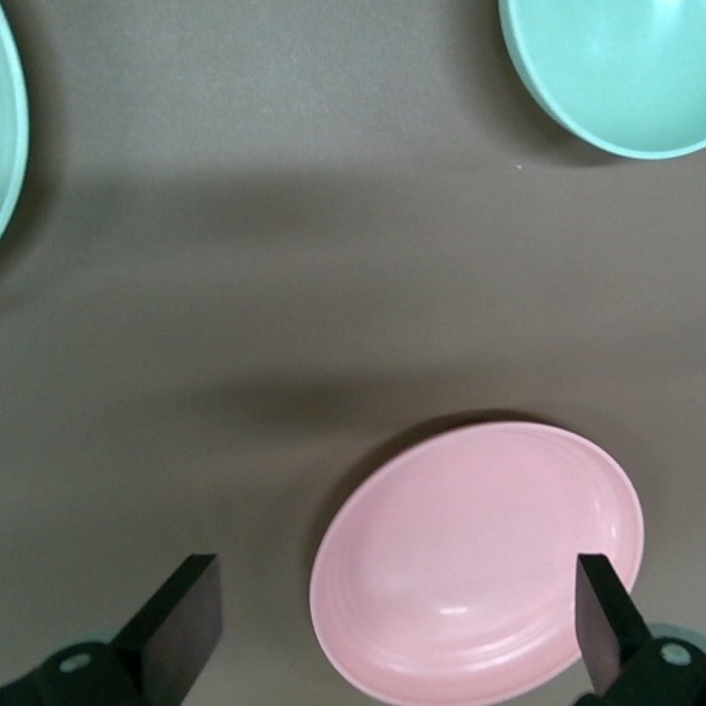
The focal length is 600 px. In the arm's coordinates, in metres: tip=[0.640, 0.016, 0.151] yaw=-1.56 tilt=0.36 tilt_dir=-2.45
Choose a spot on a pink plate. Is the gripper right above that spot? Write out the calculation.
Pink plate: at (477, 559)
Going straight down, the gripper lands at: (346, 359)
Offset right in the image ≈ 0.069 m
Offset up in the image ≈ -0.137 m
Image right, in the arm's axes = (cos(yaw), sin(yaw)) = (cos(-1.56), sin(-1.56)) = (0.011, -1.000)
Image up, in the arm's axes = (-sin(yaw), cos(yaw)) = (1.000, 0.011)
Move = offset right × image right + offset up × image up = 0.069 × (0.011, -1.000) + (-0.137) × (1.000, 0.011) = (-0.136, -0.071) m
Goal = tip + move = (0.640, 0.016) + (-0.136, -0.071) = (0.504, -0.055) m
Length of the move = √((-0.136)² + (-0.071)²) = 0.153 m
Lined up (within 0.02 m)? 0.153 ≥ 0.02, so no
